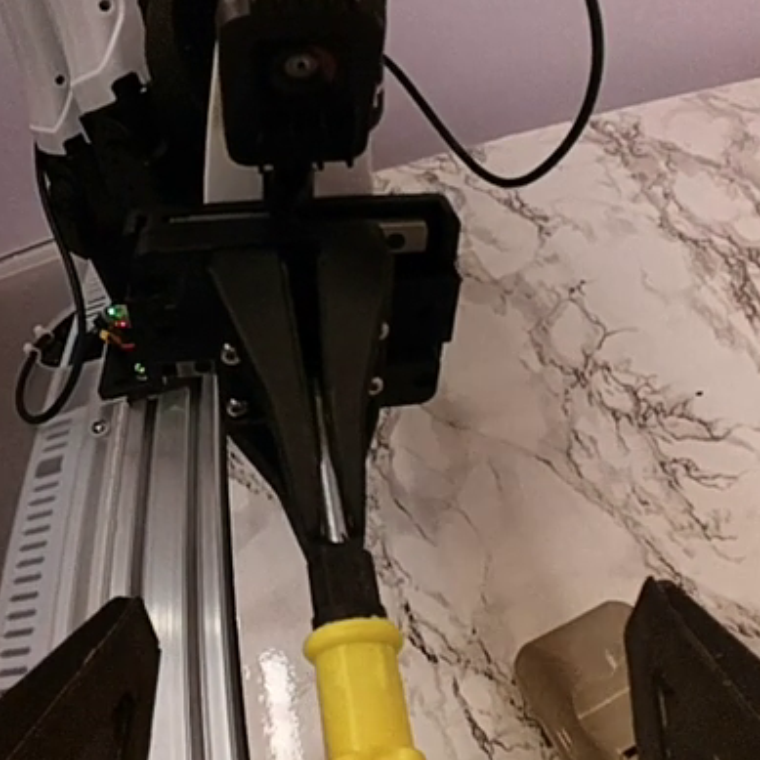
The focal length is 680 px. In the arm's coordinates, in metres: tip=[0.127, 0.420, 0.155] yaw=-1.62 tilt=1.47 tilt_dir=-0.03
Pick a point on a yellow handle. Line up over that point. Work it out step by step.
Yellow handle: pixel (352, 653)
Spot straight below the gripper: (413, 677)
Gap right in the picture ≈ -0.010 m
Gap up in the picture ≈ 0.005 m
Picture right, in the arm's axes = (cos(yaw), sin(yaw)) = (cos(-1.62), sin(-1.62)) = (-0.049, -0.999)
Picture up, in the arm's axes = (-sin(yaw), cos(yaw)) = (0.999, -0.049)
Move = gap right × picture right + gap up × picture up = -0.010 × (-0.049, -0.999) + 0.005 × (0.999, -0.049) = (0.005, 0.010) m
Goal = tip + move = (0.127, 0.420) + (0.005, 0.010) = (0.132, 0.430) m
Distance to move = √(0.005² + 0.010²) = 0.011 m
Lined up to begin with (within 0.02 m)? 0.011 < 0.02, so yes
